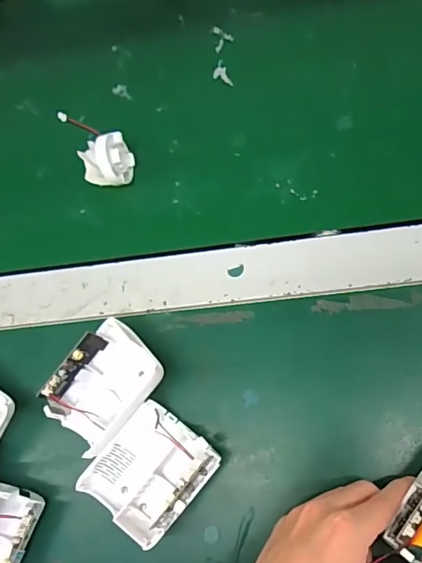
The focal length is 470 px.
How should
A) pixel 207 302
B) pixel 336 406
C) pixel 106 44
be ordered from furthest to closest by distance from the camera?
pixel 106 44, pixel 207 302, pixel 336 406

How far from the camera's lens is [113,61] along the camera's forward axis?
1.451ft

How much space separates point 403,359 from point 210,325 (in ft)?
0.468

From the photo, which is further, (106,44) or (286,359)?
(106,44)

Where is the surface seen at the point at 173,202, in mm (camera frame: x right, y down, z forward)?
(-26, -55, 393)

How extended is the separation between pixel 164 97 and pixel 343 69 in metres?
0.141

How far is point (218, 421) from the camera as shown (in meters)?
0.334

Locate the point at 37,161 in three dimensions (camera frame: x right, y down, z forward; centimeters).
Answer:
(-13.7, -8.8, 43.2)

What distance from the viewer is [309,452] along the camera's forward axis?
313 mm

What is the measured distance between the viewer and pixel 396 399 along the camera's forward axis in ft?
1.019

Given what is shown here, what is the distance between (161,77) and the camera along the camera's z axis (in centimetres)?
42.8

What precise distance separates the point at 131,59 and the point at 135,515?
0.360 meters

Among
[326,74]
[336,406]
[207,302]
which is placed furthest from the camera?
[326,74]

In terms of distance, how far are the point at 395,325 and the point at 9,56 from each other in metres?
0.389

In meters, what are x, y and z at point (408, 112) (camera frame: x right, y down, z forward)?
(0.148, -0.119, 0.368)

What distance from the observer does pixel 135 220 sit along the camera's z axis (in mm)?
395

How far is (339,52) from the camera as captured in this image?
1.310 ft

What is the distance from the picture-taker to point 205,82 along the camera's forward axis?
417 mm

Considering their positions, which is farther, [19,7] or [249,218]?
[19,7]

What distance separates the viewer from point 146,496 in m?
0.316

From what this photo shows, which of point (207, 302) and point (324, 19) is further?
point (324, 19)

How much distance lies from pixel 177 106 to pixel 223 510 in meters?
0.315

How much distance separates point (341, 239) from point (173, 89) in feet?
0.608
